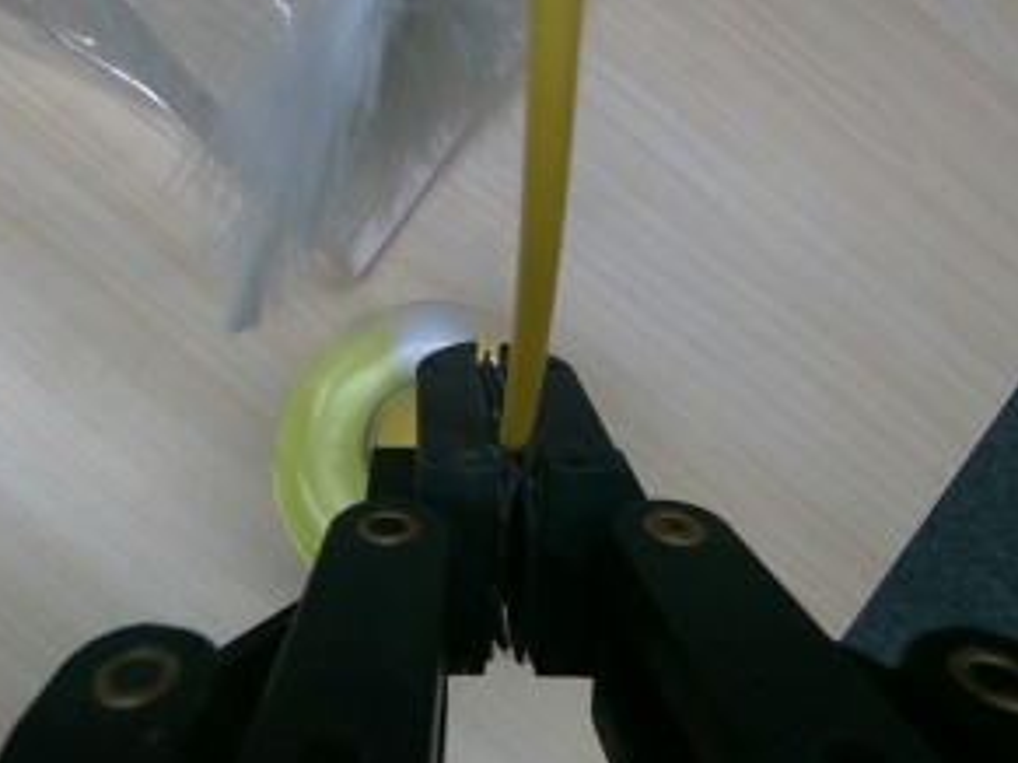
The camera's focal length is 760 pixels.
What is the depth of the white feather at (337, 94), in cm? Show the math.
Actual span ≈ 6.9 cm
Endpoints: (292, 49), (416, 173)
Span in the image = sqrt((416 - 292)^2 + (173 - 49)^2) = 175 px
Distance from the camera = focal length * actual span / span in the image = 760 * 6.9 / 175 = 30.0 cm
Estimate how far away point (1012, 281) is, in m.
0.30
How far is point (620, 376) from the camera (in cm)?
28.8
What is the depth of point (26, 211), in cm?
28.3
